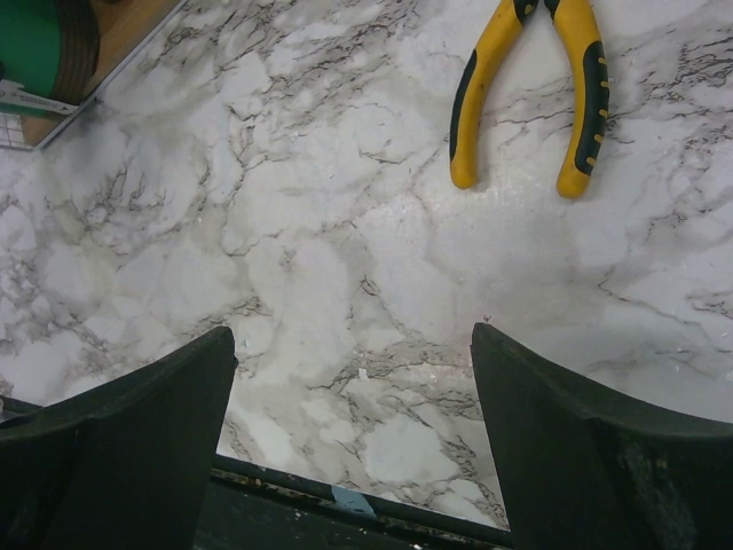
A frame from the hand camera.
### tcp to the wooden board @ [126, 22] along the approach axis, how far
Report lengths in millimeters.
277 millimeters

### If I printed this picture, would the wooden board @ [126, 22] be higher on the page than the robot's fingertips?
yes

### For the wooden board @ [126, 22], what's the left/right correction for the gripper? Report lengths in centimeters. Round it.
left: 17 centimeters

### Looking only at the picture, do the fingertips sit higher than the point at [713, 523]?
yes

